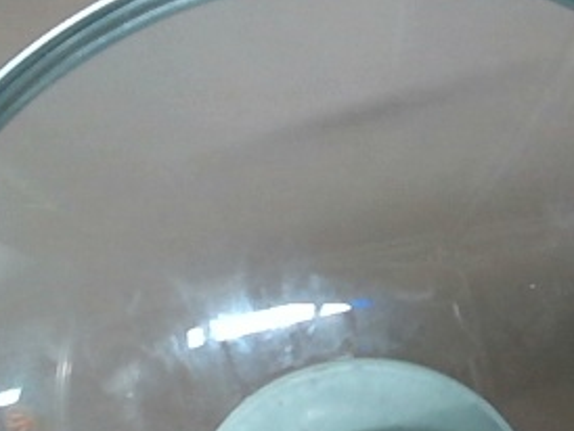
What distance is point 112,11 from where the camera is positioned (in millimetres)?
206

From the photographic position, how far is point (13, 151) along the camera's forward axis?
259 millimetres

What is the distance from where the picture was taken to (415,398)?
6.34 inches

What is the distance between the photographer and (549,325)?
14.27 inches

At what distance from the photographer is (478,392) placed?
0.364 m

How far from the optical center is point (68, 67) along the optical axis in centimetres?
21.4

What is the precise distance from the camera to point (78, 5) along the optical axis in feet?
1.443

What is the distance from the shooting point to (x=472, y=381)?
36.4 cm

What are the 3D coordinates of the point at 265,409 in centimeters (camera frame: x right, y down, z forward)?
(-0.4, 4.0, 16.6)

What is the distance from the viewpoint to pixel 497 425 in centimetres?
16.0
